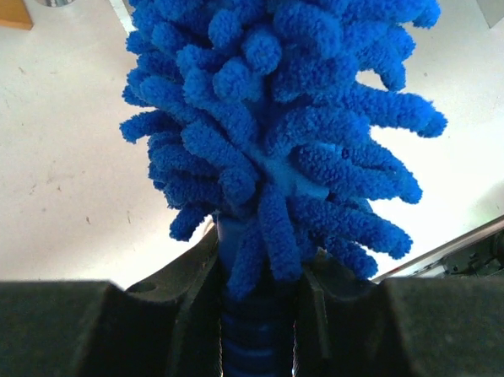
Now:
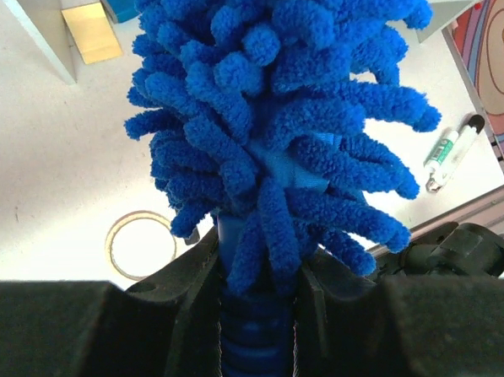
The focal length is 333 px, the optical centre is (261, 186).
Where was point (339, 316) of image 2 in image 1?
on the gripper
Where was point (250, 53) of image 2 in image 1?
moved
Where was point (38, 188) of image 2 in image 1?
[145, 194]
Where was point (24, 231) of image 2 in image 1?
[136, 231]
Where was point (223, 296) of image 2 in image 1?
on the gripper
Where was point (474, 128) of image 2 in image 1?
out of view
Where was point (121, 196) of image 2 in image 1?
hidden
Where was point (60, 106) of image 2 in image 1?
hidden
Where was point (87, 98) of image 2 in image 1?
hidden
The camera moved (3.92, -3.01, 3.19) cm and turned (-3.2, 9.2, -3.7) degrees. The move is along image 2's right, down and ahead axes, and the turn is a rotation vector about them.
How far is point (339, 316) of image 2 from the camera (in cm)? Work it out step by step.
Same point in image 1: it moves with the camera, so can't triangulate
Estimated depth ≈ 5.2 cm
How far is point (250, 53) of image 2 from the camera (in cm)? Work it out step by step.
Same point in image 1: it moved, so can't triangulate
Estimated depth ≈ 7.8 cm
